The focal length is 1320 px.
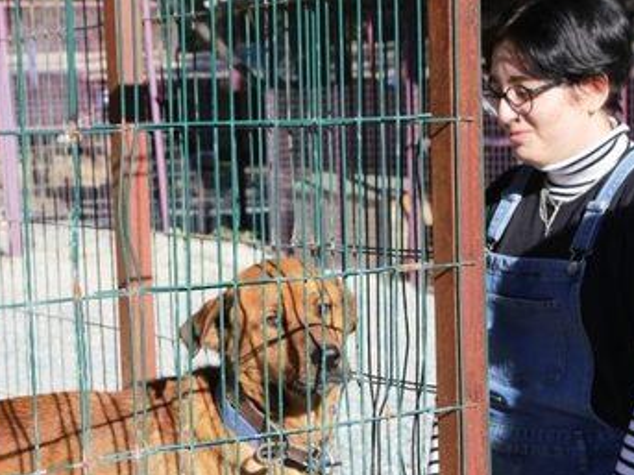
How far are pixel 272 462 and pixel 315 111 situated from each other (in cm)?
82

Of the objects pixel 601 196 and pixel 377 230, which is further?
pixel 377 230

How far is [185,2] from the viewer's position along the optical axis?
10.6 feet

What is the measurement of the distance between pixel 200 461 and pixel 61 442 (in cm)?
36

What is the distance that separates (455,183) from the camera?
2.53 meters

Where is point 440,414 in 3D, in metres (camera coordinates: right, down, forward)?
(0.24, 0.35, 2.58)

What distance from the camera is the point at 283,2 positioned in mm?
3196

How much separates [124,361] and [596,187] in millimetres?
1643

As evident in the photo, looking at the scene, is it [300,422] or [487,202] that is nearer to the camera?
[487,202]

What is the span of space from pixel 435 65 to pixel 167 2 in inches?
27.0

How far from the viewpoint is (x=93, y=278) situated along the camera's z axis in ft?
32.1

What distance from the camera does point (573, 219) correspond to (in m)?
2.55

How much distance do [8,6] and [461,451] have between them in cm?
943

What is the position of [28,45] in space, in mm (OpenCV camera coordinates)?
(-2002, -1334, 9280)

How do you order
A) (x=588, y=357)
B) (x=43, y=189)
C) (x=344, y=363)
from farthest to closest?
(x=43, y=189) > (x=344, y=363) > (x=588, y=357)

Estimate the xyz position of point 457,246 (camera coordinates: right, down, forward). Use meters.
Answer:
(0.27, 0.02, 2.53)

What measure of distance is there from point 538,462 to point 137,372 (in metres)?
0.81

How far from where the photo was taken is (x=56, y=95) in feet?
42.8

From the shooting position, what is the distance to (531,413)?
2.59 metres

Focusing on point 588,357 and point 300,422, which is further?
point 300,422

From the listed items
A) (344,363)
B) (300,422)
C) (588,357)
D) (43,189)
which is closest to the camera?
(588,357)

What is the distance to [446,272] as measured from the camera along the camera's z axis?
254 cm

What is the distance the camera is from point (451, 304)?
2542 millimetres
